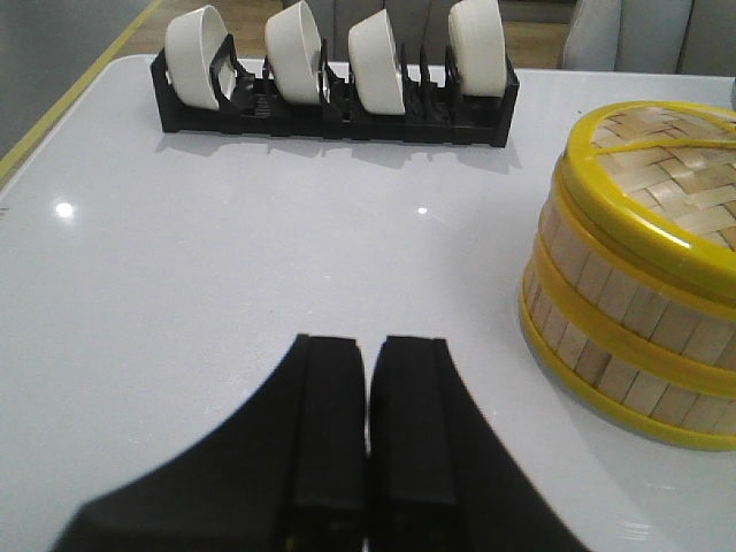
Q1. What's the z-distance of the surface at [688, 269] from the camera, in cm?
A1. 30.6

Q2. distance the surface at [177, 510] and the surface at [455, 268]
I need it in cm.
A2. 45.3

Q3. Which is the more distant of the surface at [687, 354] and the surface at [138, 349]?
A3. surface at [138, 349]

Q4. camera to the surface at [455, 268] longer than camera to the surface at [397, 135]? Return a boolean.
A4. False

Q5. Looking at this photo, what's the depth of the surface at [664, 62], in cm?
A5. 97.6

